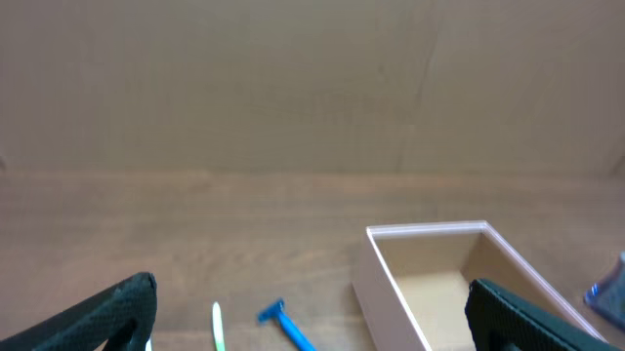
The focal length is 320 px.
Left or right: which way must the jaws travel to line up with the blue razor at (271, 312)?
Left!
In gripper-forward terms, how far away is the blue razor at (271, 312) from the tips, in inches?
8.2 inches more.
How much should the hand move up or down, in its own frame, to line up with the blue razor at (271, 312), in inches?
Go 10.0 inches down.
